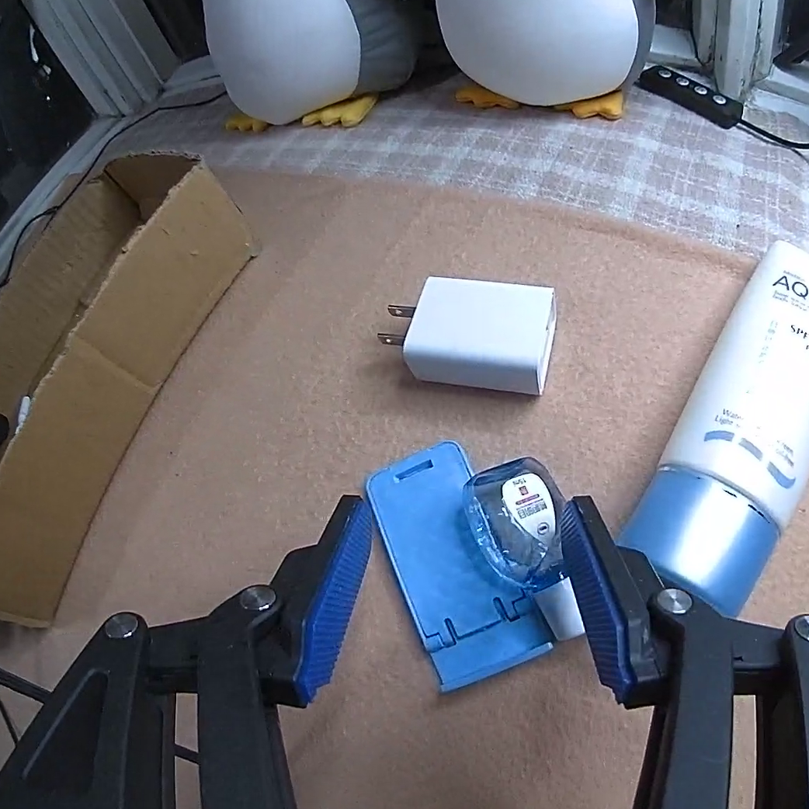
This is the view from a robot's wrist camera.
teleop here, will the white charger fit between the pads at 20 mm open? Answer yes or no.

No

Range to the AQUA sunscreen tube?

119 mm

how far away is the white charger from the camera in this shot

155 mm

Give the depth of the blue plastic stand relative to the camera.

140 mm

